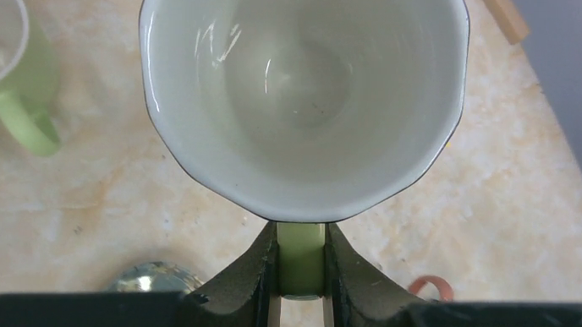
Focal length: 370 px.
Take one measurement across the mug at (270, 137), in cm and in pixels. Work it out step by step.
Real size: about 7.4 cm
Edges: (161, 137), (449, 137)
Size in pixels = 449 - 161 = 288 px
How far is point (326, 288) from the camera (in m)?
0.116
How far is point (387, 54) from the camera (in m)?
0.105
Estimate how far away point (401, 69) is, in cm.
10.3
